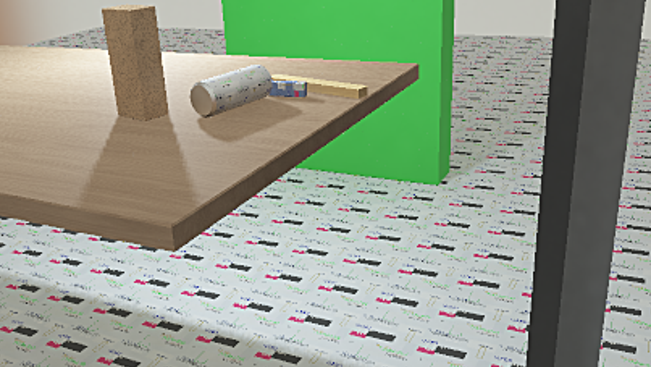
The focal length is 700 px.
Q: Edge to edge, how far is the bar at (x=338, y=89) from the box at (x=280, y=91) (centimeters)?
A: 2.2
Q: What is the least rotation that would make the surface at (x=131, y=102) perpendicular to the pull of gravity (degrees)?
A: 90
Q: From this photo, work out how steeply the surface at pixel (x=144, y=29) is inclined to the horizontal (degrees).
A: 90
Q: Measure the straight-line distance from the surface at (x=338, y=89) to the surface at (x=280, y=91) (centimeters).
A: 9.3
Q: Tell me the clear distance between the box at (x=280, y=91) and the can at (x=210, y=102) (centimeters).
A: 0.8
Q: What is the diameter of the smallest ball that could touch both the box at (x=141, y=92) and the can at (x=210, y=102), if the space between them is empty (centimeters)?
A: 4.0
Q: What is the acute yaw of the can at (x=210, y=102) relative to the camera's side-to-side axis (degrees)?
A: 54
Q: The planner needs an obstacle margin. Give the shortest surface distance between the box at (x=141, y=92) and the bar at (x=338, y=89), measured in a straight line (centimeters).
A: 20.6
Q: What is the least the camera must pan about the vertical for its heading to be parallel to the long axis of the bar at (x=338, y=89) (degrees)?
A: 51
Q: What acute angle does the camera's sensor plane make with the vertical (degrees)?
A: 21
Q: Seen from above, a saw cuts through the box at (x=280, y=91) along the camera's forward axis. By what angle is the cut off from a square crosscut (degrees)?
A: 20
